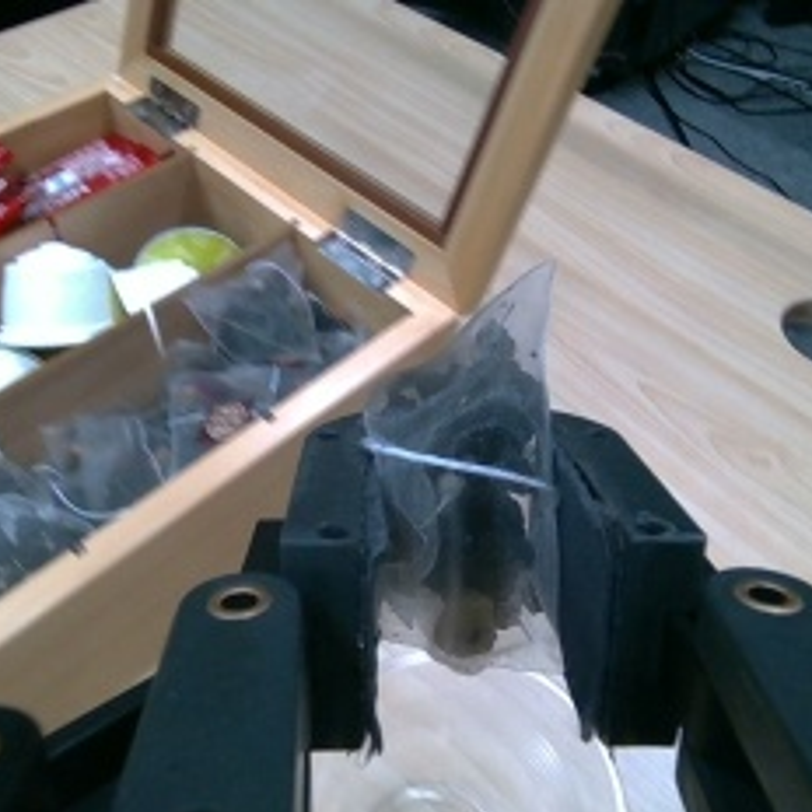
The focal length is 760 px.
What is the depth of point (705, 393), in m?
0.355
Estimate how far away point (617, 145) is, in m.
0.475
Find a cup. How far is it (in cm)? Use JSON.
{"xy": [61, 306], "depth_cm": 28.4}
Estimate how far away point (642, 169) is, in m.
0.460
